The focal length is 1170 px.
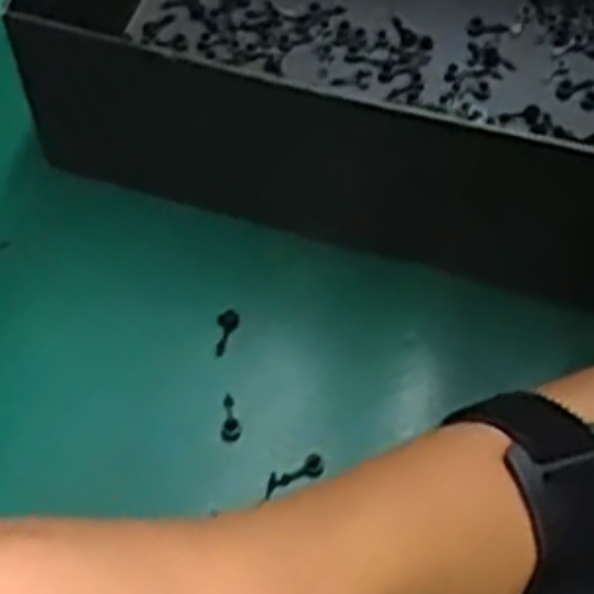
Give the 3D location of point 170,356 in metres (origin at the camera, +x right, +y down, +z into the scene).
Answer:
(-0.047, 0.022, 0.432)

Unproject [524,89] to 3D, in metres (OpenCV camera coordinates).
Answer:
(0.096, -0.088, 0.494)

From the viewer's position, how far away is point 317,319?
0.431 metres

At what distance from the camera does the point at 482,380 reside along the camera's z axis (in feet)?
1.389

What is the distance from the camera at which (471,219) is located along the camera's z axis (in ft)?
1.348

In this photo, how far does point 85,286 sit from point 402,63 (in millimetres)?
170

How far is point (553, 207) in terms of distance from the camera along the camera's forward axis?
0.393 metres

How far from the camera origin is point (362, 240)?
1.447ft

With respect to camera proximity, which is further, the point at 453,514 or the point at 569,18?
the point at 569,18

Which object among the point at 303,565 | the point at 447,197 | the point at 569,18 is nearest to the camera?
the point at 303,565

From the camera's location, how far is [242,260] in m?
0.447

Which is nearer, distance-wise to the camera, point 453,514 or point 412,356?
point 453,514

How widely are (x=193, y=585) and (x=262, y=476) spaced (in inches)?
5.37

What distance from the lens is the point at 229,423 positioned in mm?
409

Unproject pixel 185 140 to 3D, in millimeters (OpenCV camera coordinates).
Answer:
(-41, -58, 432)

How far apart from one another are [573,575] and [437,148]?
0.145 metres

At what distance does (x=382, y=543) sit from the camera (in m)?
0.291

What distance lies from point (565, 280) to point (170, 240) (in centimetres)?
15.1

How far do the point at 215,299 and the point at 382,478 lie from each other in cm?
14.8

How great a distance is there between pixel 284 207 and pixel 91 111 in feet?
0.265

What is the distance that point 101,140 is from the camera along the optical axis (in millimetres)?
444

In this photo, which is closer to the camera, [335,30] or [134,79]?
[134,79]

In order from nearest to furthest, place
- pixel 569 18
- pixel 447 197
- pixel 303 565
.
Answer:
pixel 303 565, pixel 447 197, pixel 569 18
